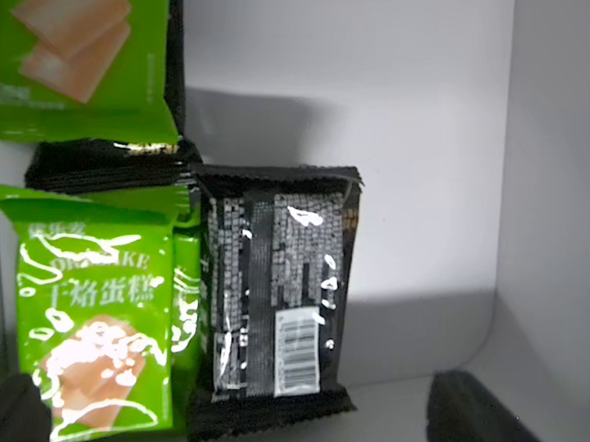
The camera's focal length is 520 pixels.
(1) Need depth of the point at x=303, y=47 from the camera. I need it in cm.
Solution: 17.3 cm.
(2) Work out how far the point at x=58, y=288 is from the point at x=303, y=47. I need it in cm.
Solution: 10.4 cm.
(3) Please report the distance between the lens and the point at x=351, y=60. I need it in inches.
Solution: 7.1 in.
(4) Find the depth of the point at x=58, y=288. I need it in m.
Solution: 0.136 m.
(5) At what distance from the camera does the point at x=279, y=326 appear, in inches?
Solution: 6.4 in.
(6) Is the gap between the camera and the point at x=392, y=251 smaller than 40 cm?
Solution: Yep.
